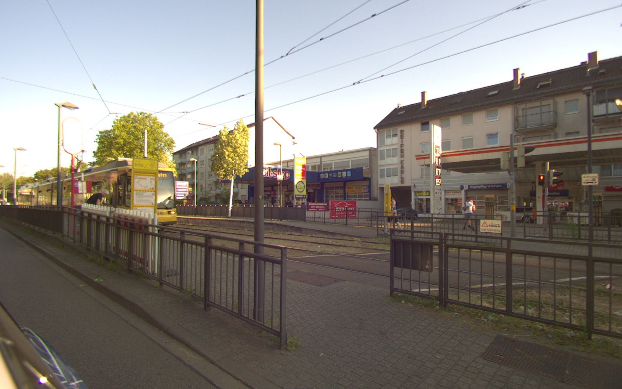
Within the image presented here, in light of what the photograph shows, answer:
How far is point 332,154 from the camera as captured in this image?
48672 millimetres

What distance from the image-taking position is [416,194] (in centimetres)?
4041

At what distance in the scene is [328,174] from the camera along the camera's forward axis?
46513mm

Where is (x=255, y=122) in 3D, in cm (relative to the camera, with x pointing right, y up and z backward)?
(-56, 77, -359)

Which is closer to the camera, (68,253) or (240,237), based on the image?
(68,253)

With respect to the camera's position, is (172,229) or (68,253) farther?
(68,253)

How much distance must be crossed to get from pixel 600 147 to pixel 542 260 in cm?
1525

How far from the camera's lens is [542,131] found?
3110cm

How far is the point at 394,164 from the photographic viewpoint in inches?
1666

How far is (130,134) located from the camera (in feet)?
174

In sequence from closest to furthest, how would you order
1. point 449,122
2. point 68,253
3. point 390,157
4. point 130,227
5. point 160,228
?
point 160,228 < point 130,227 < point 68,253 < point 449,122 < point 390,157

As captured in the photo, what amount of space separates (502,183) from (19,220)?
3900cm

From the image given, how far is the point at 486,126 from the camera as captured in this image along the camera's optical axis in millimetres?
34592

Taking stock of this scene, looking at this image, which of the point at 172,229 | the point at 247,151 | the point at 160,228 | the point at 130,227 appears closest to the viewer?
the point at 172,229

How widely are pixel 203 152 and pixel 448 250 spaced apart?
241 feet

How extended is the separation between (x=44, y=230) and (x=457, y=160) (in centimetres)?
2382

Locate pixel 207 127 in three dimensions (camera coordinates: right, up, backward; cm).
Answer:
(-838, 548, -2756)

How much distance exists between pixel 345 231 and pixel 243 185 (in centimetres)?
3880

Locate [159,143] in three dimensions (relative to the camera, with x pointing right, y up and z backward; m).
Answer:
(-25.09, 8.37, -55.36)

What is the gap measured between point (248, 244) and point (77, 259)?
15.9 feet

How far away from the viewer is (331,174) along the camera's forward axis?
46.0 metres

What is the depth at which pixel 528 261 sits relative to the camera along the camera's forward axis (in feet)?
30.1

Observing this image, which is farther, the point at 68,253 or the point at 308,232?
the point at 308,232
